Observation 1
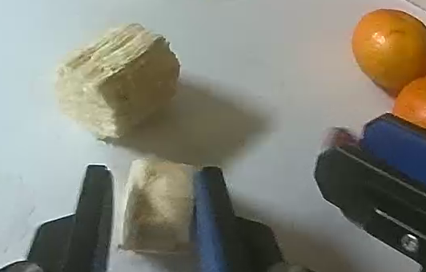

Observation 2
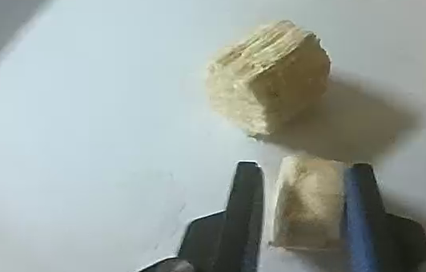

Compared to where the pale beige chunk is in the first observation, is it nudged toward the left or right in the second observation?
right
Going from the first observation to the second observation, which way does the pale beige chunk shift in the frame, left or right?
right
